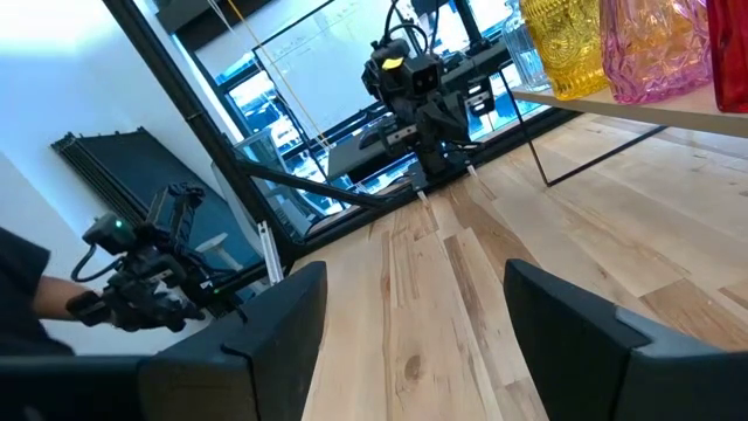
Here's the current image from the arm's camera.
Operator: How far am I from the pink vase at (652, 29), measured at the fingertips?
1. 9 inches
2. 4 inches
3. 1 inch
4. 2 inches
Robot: 1
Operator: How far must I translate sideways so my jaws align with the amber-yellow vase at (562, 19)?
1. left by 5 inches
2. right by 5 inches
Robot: 2
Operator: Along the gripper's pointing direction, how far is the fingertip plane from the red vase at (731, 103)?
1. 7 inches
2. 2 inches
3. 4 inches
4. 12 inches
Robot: 3
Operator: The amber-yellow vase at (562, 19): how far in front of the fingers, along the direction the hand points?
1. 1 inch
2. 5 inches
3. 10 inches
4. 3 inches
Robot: 3
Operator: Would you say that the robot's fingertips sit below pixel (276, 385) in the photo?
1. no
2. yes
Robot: 1
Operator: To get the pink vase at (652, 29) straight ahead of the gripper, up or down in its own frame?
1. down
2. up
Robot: 2
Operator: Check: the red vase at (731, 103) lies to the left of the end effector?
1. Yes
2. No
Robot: 2
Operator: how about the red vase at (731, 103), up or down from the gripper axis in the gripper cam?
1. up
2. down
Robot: 1
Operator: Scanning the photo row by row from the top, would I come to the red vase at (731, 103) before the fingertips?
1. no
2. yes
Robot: 2
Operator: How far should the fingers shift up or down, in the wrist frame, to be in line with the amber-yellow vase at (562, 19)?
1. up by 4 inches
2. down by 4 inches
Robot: 1
